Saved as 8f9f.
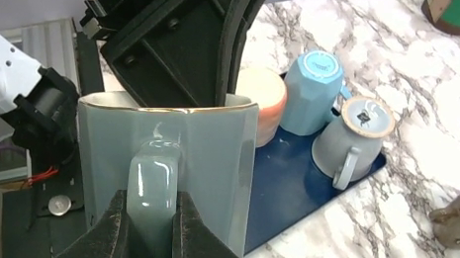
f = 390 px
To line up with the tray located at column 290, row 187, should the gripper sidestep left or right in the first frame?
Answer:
Right
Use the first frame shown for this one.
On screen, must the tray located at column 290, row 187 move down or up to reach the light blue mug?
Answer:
Up
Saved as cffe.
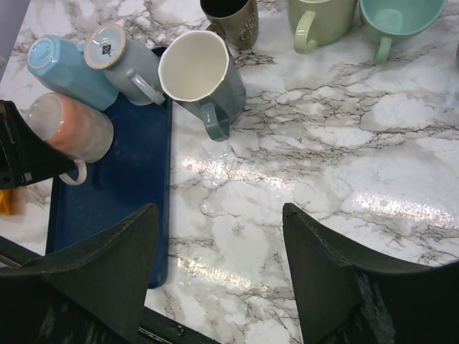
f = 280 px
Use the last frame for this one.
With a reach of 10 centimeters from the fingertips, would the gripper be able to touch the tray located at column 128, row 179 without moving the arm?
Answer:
Nope
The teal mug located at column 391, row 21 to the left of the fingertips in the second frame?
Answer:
Nope
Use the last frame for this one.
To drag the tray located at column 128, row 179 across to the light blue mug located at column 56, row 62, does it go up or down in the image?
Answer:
Up
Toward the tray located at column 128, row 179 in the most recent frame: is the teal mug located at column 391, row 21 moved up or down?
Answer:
Down
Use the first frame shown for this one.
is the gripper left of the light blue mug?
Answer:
Yep
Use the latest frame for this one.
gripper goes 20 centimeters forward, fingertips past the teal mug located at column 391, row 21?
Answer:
Nope
